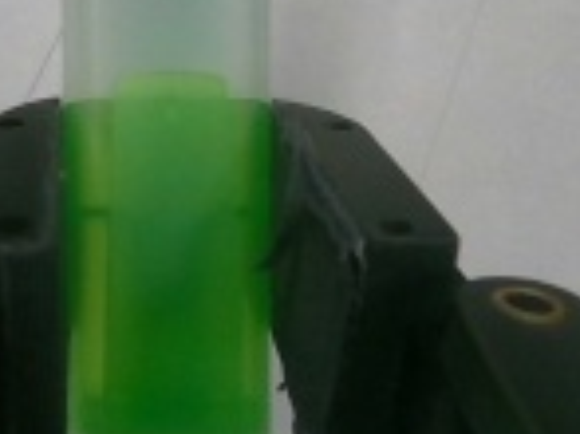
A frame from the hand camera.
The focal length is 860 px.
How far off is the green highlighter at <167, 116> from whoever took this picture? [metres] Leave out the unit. 0.088
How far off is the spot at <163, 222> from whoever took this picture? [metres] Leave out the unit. 0.088
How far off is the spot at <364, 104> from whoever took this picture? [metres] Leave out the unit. 0.209
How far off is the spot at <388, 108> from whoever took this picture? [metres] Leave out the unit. 0.210
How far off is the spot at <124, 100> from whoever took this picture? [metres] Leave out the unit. 0.088
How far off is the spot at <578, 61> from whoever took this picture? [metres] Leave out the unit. 0.222
